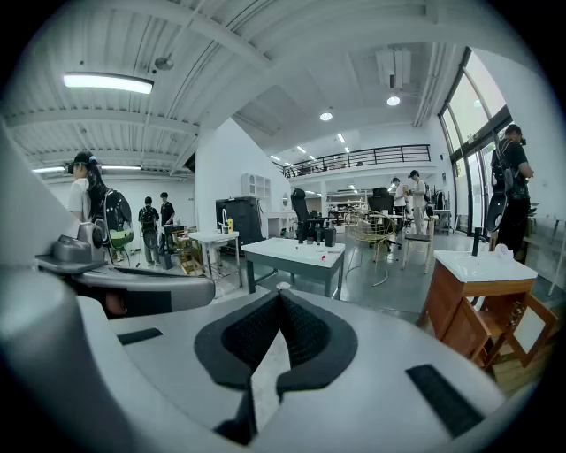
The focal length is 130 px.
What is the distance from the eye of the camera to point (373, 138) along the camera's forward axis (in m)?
4.365

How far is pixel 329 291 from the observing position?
2.139 feet

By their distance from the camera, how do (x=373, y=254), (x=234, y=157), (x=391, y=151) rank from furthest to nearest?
(x=391, y=151) → (x=234, y=157) → (x=373, y=254)

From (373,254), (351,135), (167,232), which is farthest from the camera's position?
(351,135)

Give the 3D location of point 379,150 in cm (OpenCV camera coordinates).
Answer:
(410.5, -306.9, 446.4)

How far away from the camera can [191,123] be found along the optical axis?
1.931 meters

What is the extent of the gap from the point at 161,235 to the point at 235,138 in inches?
125.38

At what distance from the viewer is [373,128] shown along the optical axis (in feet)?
13.610

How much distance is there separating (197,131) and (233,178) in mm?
1404

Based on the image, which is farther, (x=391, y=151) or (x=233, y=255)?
(x=391, y=151)

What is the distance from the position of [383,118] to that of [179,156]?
23.333 feet

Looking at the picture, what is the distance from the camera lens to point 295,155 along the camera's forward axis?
6.459 m

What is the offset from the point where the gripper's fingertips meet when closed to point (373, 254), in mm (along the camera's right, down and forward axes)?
(1558, 472, 1873)

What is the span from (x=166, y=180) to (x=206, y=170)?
3.005m

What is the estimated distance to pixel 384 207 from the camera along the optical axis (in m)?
1.957

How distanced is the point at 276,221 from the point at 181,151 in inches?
131.38

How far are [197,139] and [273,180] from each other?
8.969ft

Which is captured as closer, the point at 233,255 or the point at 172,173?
the point at 233,255

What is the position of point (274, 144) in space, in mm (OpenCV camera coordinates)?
(-387, -3879, 5976)

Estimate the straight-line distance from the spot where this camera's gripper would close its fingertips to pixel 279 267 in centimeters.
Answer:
74.9

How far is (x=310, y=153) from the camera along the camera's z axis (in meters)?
6.194

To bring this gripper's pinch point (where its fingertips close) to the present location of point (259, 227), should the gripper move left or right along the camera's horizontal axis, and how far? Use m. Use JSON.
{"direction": "left", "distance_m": 0.419}

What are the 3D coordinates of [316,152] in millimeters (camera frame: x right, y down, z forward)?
(1672, -3526, 6051)

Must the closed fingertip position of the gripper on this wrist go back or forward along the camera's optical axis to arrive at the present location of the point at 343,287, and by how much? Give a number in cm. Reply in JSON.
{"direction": "forward", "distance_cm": 106.7}

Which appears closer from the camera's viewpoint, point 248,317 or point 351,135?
point 248,317

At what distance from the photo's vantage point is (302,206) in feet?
6.845

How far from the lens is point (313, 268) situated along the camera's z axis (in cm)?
67.8
